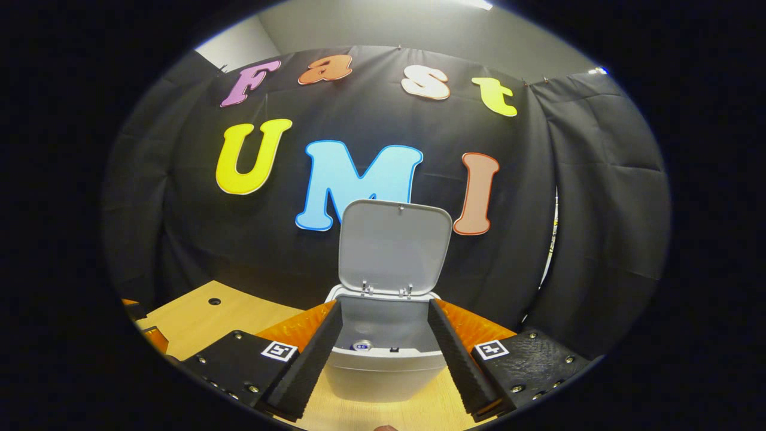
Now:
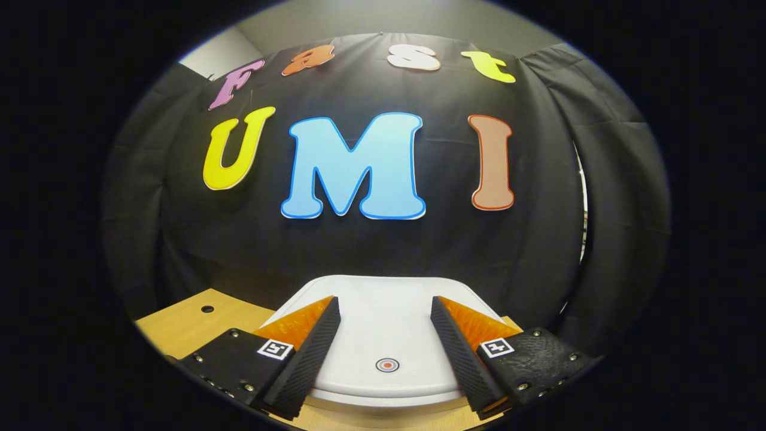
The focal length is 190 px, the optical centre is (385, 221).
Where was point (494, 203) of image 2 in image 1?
[472, 229]
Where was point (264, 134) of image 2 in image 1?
[280, 147]
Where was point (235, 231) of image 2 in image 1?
[248, 234]
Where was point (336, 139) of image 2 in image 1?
[348, 165]
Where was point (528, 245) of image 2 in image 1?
[497, 263]
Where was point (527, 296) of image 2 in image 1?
[493, 305]
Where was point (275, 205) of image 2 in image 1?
[289, 214]
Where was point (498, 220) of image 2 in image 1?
[473, 242]
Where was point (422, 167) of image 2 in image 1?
[417, 197]
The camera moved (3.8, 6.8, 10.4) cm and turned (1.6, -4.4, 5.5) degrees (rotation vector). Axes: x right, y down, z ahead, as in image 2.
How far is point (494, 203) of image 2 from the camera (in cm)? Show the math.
In image 1: (472, 229)
Lens distortion: too large to triangulate
Depth by eye ≈ 44.5 cm
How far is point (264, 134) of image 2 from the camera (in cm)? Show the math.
In image 1: (280, 147)
Lens distortion: too large to triangulate
Depth by eye ≈ 40.9 cm
